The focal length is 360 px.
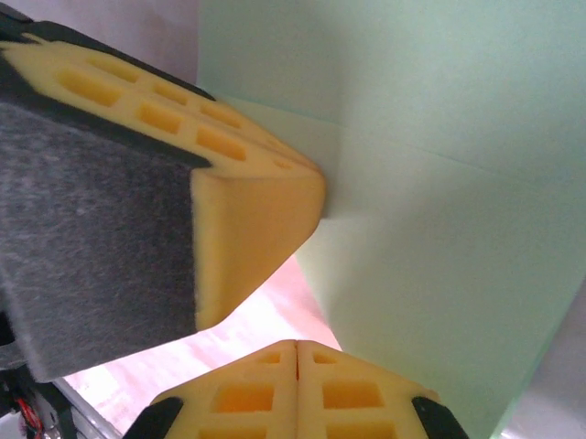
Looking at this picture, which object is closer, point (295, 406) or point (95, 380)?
point (295, 406)

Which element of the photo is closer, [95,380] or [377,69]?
[377,69]

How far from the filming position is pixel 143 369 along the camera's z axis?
0.182 meters

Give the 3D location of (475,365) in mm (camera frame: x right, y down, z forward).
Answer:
(42, 33, 82)

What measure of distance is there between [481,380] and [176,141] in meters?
0.083

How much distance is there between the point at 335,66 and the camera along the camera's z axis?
0.079m

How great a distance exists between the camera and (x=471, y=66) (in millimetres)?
65

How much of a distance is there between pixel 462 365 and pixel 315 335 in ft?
0.134

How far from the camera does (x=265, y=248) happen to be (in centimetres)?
7.4

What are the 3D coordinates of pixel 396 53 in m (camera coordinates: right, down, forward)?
(0.021, -0.034, 0.071)

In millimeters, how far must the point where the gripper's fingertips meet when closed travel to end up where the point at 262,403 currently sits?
22

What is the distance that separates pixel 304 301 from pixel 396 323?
0.027 m

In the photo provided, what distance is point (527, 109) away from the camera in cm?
6.2

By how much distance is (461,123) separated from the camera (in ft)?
0.225

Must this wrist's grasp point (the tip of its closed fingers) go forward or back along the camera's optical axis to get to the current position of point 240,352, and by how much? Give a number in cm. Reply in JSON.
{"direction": "forward", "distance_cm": 3.8}

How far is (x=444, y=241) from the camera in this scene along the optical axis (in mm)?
77

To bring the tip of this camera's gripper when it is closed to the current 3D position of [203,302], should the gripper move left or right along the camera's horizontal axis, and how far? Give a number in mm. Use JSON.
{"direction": "left", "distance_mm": 17}

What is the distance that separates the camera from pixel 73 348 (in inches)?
2.56

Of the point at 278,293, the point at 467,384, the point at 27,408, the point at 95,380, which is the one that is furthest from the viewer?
the point at 27,408

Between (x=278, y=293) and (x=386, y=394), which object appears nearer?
(x=386, y=394)

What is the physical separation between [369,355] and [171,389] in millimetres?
54

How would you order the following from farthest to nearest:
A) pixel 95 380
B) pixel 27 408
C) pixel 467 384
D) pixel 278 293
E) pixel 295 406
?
pixel 27 408, pixel 95 380, pixel 278 293, pixel 467 384, pixel 295 406

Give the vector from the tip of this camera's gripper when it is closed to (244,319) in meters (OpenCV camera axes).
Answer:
(-0.018, -0.002, 0.031)

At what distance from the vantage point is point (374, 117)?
0.078 metres

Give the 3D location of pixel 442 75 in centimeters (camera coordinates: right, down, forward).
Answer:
(2.8, -2.8, 6.8)

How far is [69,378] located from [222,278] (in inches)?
10.38

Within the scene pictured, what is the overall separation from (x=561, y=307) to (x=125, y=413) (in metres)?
0.234
